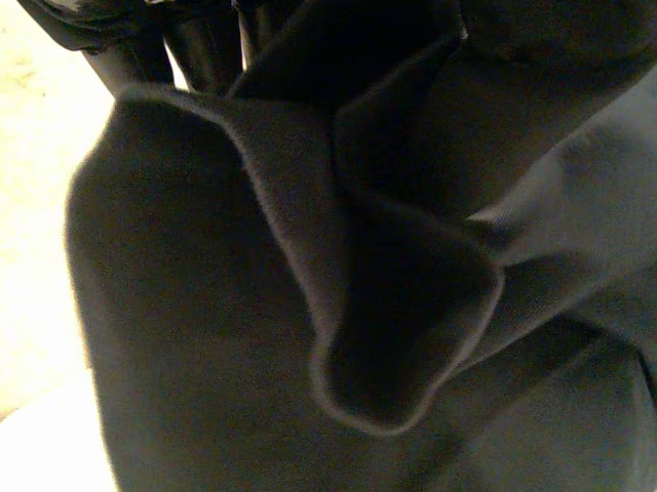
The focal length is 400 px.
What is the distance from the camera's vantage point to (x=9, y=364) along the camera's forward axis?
59.3 centimetres

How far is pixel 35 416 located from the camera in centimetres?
55.6

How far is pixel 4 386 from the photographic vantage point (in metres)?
0.596

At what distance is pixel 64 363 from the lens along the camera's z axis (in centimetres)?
62.2

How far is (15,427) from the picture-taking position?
549 mm

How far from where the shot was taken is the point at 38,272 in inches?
22.98

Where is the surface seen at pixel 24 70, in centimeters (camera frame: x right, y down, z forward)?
(-40.5, -23.8, 53.0)

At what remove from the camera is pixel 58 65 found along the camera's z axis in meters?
0.543

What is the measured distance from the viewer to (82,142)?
573 millimetres

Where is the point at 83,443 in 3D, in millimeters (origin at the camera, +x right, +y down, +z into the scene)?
(-271, 214, 440)

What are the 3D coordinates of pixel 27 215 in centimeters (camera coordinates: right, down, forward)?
(-42.7, -4.8, 56.4)

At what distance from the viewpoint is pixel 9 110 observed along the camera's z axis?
533 millimetres
